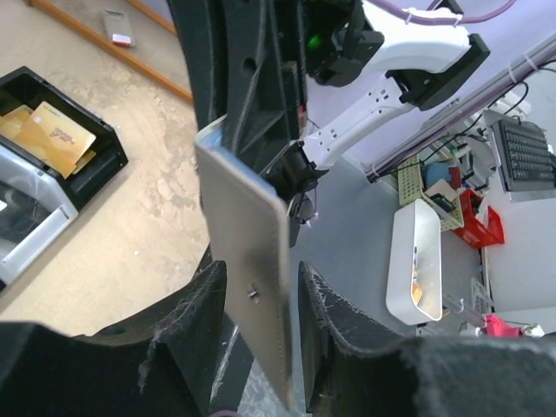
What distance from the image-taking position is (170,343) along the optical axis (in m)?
0.07

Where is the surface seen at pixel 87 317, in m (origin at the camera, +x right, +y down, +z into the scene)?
(-0.263, 0.143, 0.450)

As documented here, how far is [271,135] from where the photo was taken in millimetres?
222

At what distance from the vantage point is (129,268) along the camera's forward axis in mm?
510

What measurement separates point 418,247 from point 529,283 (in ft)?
7.63

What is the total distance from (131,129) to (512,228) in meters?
3.31

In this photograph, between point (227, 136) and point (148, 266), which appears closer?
point (227, 136)

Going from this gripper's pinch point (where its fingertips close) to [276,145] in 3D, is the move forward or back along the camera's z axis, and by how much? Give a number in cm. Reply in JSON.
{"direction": "forward", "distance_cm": 7.5}

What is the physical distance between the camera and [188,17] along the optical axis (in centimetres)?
17.4

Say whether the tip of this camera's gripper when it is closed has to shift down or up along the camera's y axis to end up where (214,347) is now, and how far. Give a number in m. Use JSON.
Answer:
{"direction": "down", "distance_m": 0.021}

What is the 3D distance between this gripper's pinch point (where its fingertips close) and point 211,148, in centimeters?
6.6

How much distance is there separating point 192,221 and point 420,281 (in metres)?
0.59

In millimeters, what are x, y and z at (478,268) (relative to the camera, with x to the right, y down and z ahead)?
(1704, 499, 2914)

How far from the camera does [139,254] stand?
0.53m

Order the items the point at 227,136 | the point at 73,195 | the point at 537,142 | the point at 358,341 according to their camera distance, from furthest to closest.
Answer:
the point at 537,142, the point at 73,195, the point at 227,136, the point at 358,341

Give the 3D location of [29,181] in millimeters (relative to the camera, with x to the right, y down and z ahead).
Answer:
(-324, -39, 429)

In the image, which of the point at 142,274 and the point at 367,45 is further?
the point at 142,274

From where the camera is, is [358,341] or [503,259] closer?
[358,341]

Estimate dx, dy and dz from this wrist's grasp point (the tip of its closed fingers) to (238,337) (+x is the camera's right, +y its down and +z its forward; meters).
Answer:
(-0.064, 0.182, 0.404)

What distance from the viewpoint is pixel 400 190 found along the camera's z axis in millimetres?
1030

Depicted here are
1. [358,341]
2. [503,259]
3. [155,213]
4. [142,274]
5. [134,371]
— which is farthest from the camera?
[503,259]

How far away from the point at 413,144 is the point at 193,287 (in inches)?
34.79

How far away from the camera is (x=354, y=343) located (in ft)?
0.23

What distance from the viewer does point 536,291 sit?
2.51m

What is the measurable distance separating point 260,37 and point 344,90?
73.7 cm

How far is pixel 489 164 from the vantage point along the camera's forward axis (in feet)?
2.85

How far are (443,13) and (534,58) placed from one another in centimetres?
40.4
